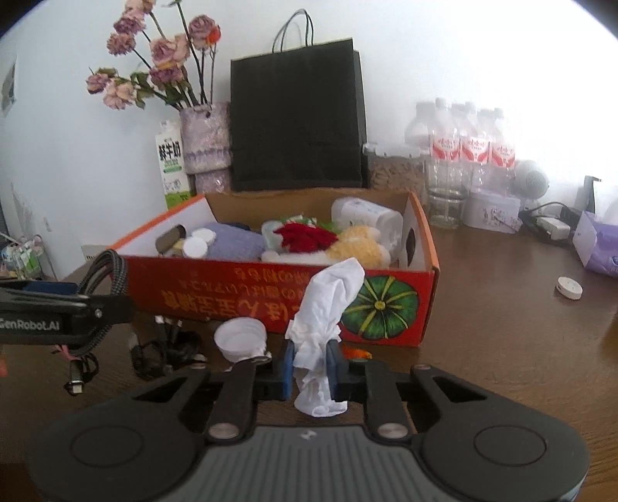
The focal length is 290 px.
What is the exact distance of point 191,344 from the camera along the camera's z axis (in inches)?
8.59

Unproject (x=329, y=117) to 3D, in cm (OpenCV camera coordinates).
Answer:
(3.4, -27.9, 43.9)

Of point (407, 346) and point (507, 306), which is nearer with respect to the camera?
point (407, 346)

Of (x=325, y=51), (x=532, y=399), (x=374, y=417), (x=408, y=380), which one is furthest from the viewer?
(x=325, y=51)

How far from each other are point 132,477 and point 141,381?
0.20 m

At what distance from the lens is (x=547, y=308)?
0.769ft

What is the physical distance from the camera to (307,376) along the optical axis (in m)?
0.14

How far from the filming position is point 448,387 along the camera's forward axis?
7.4cm

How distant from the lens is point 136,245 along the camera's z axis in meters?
0.30

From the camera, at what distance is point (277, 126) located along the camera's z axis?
18.86 inches

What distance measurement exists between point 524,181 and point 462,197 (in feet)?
0.56

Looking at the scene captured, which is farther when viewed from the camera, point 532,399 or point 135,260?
point 135,260

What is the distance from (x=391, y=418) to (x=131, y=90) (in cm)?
68.1

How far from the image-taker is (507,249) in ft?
1.19

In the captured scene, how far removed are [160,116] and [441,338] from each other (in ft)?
2.75

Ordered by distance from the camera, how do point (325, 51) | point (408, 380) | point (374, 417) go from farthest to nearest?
1. point (325, 51)
2. point (408, 380)
3. point (374, 417)

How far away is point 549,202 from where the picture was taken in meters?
0.45

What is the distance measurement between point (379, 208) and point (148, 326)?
281 mm

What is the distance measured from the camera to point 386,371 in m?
0.09

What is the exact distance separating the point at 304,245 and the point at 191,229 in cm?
22.4

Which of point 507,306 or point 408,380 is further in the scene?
point 507,306

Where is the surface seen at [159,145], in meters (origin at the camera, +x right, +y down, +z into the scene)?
(-0.357, -0.319, 0.564)

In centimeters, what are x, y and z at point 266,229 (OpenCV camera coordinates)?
(-4.8, -5.5, 31.5)
